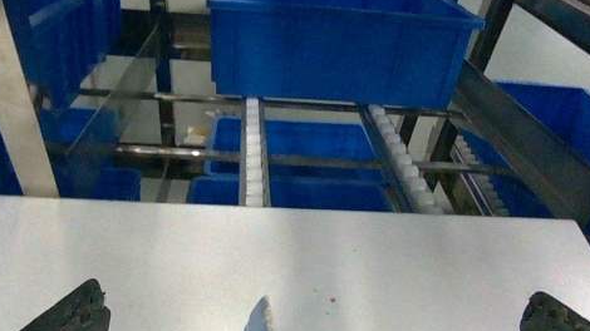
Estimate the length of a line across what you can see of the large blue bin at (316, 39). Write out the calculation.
Real size ≈ 43.7 cm
Edges: (211, 31), (465, 51)
Size in pixels = √((465 − 211)² + (51 − 31)²) = 255 px
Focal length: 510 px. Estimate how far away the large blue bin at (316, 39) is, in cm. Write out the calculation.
Distance from the camera = focal length × real size ÷ size in pixels = 510 × 43.7 ÷ 255 = 87.4 cm
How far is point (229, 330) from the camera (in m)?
0.416
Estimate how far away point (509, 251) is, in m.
0.507
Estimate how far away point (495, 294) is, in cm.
46.5
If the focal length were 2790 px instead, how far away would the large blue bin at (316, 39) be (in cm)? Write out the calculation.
Distance from the camera = focal length × real size ÷ size in pixels = 2790 × 43.7 ÷ 255 = 478.1 cm
